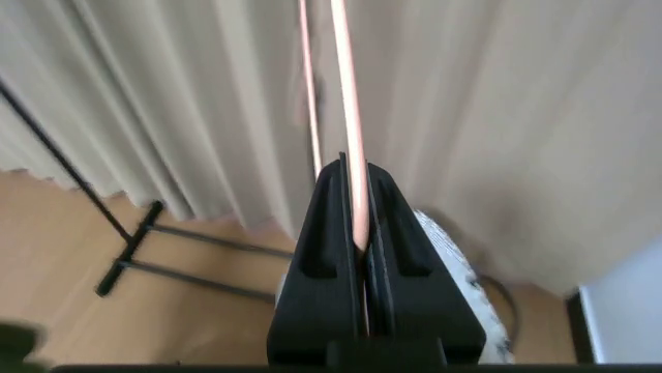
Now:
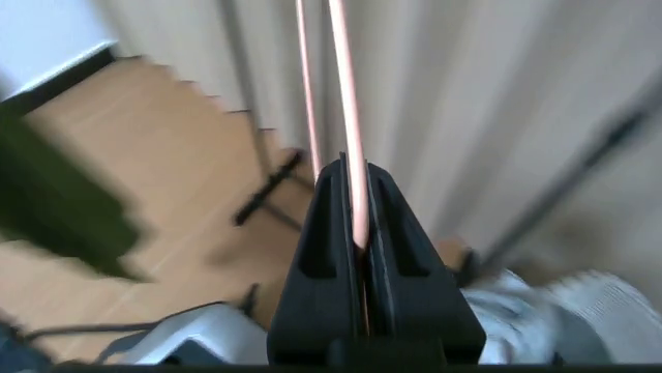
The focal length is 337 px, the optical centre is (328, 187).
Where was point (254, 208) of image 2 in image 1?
[121, 271]
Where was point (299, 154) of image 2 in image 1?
[156, 205]
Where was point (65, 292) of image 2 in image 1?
out of view
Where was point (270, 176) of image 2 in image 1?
[129, 237]
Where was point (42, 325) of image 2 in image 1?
out of view
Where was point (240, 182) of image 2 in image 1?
[99, 253]
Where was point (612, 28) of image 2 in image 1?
[316, 21]
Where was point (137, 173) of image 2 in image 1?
out of view
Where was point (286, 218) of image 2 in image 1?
[155, 271]
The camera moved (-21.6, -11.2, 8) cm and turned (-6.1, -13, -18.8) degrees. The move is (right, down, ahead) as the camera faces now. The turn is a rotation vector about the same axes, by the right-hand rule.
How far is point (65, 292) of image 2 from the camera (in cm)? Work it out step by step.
In image 1: out of view, so can't triangulate
Estimated depth ≈ 111.6 cm
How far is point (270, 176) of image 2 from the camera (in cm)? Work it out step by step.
In image 1: (129, 237)
Lens distortion: small
Without the rotation = (129, 237) rotated by (6.1, 13, 18.8) degrees = (221, 150)
Parallax in x = 221 - 270 = -49 px
Pixels from centre = 221 - 328 = -107 px
Depth = (focal length · move right - pixels from centre · move ahead) / parallax = (337 · (-21.6) - (-107) · 8) / (-49) = (-7279.2 - (-856)) / (-49) = -6423.2 / (-49) = 131.1 cm
